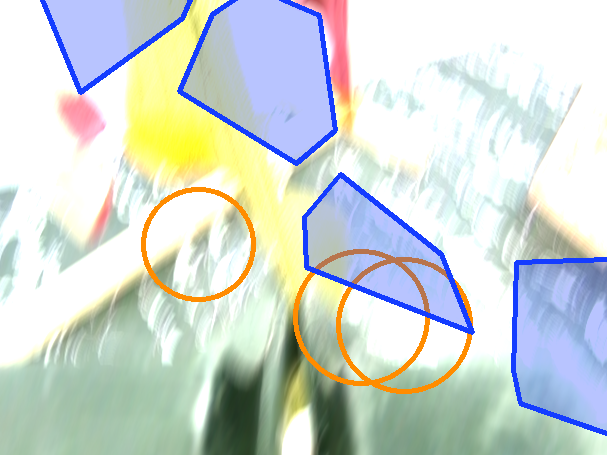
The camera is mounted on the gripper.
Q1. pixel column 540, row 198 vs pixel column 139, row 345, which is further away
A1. Pixel column 540, row 198

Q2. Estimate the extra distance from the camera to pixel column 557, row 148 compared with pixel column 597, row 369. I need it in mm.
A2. 86 mm

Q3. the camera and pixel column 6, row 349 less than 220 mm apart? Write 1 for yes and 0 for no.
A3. 0

